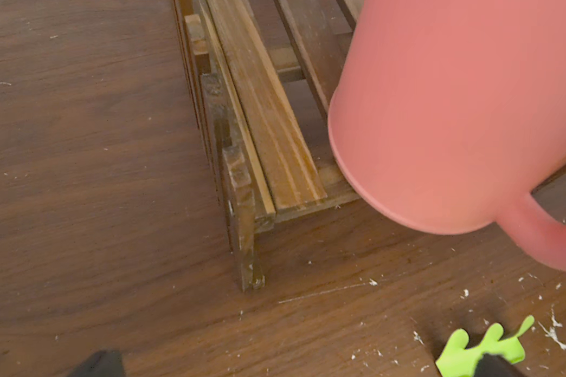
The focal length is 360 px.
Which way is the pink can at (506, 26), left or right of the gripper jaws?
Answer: Right.
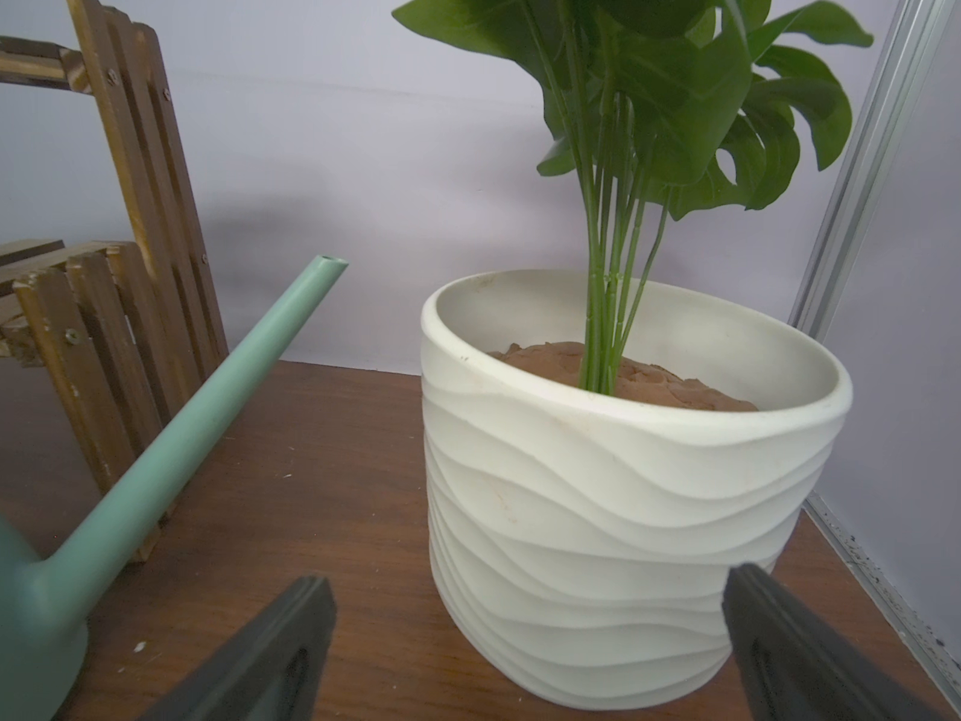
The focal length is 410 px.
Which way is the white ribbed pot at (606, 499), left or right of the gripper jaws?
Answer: Right.
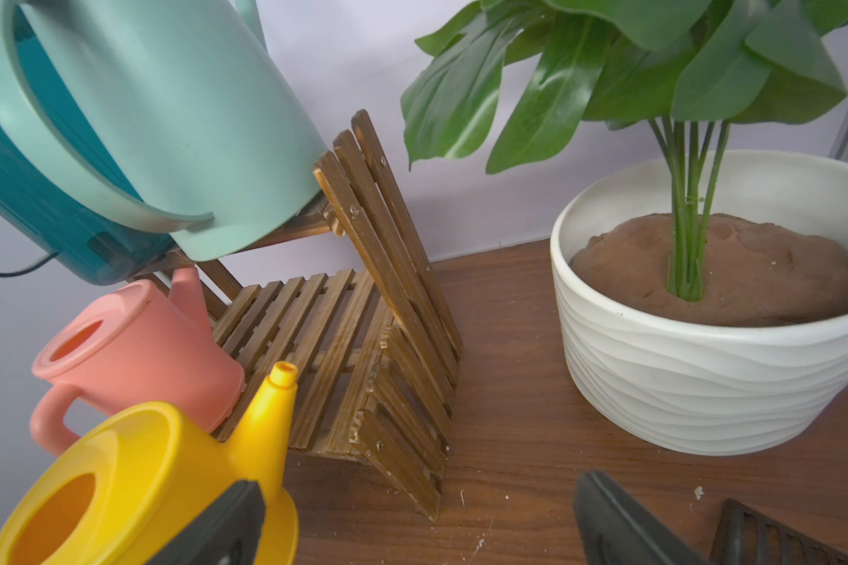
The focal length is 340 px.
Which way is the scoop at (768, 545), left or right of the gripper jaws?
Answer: Right.
